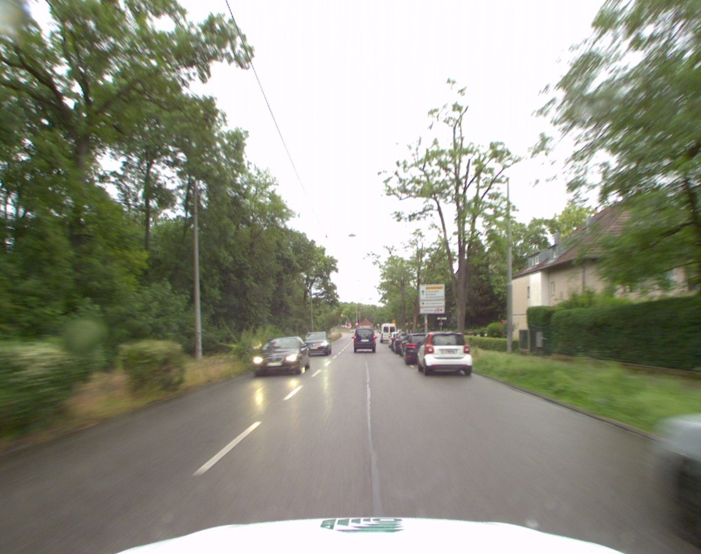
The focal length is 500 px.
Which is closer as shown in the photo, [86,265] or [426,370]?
[426,370]

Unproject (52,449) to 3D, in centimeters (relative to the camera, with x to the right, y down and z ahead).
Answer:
(-428, 245, 699)

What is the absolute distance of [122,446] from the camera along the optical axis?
693 cm

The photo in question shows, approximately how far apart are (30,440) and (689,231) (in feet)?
60.9

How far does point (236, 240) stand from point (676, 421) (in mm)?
40378

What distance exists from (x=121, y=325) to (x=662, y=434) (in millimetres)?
23247

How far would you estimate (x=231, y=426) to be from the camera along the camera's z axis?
7.99m

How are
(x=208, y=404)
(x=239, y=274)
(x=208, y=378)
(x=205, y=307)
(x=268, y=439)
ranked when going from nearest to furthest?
(x=268, y=439) < (x=208, y=404) < (x=208, y=378) < (x=205, y=307) < (x=239, y=274)

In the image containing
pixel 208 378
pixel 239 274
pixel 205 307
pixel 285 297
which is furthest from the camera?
pixel 285 297

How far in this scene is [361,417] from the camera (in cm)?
863

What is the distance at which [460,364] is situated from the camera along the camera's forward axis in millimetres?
17041

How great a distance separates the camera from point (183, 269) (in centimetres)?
3599

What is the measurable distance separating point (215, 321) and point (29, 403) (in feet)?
109

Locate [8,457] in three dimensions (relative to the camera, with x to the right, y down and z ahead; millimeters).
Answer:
(-4996, 2615, 7097)

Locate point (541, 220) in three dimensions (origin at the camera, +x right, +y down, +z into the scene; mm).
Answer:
(21928, -6235, 57983)

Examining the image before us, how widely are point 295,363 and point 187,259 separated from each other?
2055 centimetres

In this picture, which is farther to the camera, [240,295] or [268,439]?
[240,295]

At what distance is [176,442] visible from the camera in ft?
23.0

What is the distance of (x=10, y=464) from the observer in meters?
6.84

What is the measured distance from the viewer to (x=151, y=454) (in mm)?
6409

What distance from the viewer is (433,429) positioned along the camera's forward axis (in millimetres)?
7359

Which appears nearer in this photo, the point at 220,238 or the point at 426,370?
the point at 426,370

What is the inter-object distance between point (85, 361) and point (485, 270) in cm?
5393
